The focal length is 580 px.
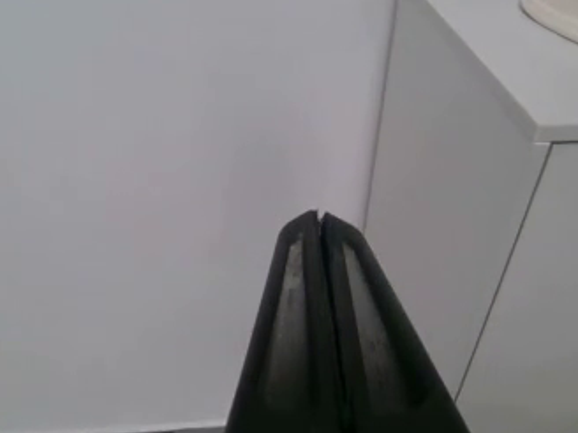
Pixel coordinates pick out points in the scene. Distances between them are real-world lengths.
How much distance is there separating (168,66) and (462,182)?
29.0 centimetres

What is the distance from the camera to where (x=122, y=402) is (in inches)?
33.05

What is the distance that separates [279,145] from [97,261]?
0.255 meters

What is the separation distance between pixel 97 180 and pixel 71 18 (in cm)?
16.5

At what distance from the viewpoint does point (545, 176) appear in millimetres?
307

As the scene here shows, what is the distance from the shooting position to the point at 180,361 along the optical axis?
0.797 metres

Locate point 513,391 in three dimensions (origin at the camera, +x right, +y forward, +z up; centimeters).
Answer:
(17.0, 43.5, -13.3)

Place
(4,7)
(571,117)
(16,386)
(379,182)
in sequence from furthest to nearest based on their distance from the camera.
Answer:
(16,386) > (379,182) > (4,7) > (571,117)

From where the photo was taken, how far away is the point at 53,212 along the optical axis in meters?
0.615

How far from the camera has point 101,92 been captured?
543 mm

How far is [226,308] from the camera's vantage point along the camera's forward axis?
74.2 cm

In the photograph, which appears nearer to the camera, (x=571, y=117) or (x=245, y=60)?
(x=571, y=117)

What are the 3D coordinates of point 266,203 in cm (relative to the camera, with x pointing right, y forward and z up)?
(-2.5, 64.3, 1.4)

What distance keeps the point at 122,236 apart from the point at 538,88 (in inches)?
18.38

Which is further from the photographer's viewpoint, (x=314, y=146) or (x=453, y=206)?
(x=314, y=146)

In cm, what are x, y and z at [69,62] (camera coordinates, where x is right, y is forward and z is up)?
(-19.7, 52.2, 13.7)

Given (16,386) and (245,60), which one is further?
(16,386)

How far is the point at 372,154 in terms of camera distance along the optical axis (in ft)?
2.026

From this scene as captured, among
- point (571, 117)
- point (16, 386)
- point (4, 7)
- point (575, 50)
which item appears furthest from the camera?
point (16, 386)

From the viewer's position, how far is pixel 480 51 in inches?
14.48

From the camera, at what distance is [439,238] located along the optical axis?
0.441m

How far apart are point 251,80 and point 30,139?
0.729ft

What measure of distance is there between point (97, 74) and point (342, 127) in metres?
0.240
